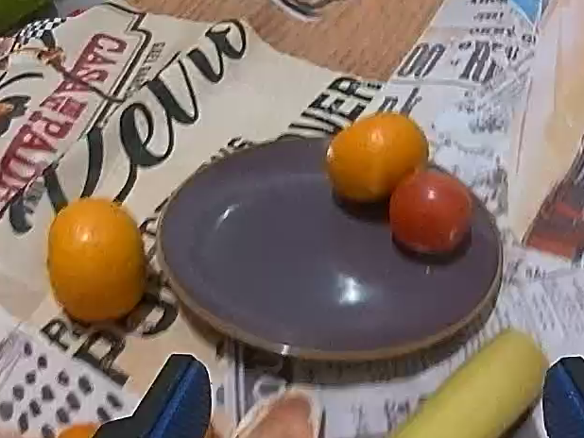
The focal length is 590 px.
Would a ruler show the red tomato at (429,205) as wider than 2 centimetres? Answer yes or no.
yes
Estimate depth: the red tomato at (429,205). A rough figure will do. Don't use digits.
thirty-two centimetres
